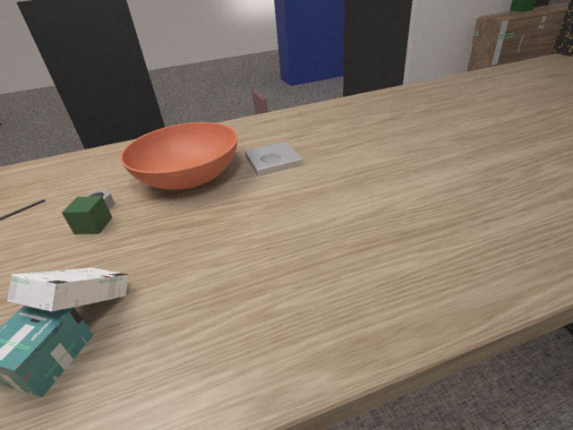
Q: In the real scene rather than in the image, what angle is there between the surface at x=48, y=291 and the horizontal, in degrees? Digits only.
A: 49
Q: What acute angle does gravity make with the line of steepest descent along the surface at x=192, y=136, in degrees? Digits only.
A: 30
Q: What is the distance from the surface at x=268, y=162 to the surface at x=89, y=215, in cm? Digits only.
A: 24.2
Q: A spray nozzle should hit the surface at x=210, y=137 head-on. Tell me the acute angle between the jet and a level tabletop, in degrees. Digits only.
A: 31
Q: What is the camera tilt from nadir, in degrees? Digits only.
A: 54
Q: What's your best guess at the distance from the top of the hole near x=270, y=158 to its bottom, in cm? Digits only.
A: 0.7
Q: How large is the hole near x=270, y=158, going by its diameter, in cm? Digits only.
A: 3.1
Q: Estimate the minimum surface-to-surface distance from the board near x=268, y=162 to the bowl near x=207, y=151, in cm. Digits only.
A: 2.6
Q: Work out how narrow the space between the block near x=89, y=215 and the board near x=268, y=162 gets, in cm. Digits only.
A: 19.4
